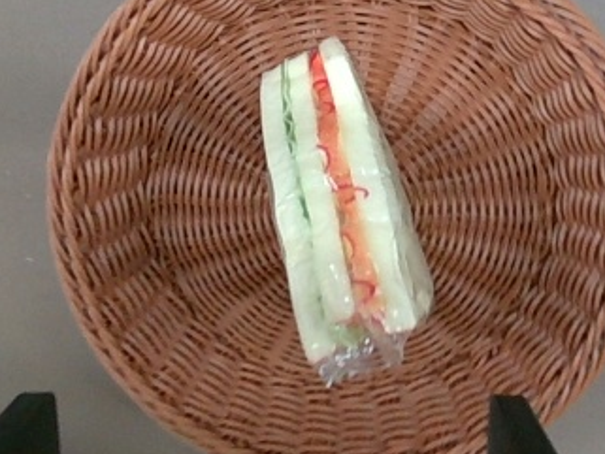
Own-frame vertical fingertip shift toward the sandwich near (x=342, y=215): Up.
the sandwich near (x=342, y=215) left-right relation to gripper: Right.
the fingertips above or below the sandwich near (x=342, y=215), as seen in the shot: Below.
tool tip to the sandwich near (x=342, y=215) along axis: 14 centimetres.
